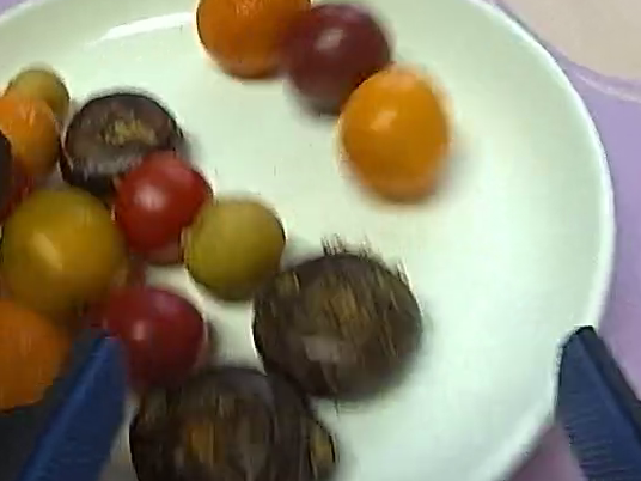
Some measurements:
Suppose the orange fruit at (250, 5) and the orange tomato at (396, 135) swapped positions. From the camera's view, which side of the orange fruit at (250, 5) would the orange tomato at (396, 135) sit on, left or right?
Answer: left
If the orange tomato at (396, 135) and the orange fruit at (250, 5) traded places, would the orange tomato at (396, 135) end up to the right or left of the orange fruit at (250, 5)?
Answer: left
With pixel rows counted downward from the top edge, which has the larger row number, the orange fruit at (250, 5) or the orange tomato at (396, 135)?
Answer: the orange tomato
